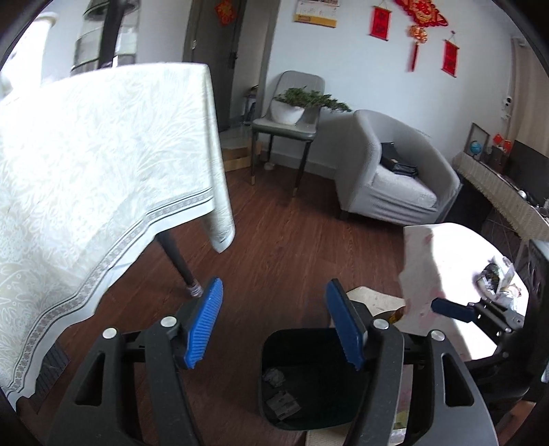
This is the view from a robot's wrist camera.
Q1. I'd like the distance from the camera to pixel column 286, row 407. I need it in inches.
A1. Close to 17 inches.

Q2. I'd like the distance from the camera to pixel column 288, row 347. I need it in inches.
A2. Close to 18 inches.

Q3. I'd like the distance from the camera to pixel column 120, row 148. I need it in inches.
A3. Close to 8 inches.

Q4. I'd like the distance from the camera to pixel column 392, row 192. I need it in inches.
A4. Close to 39 inches.

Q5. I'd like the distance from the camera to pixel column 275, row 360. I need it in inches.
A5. Close to 20 inches.

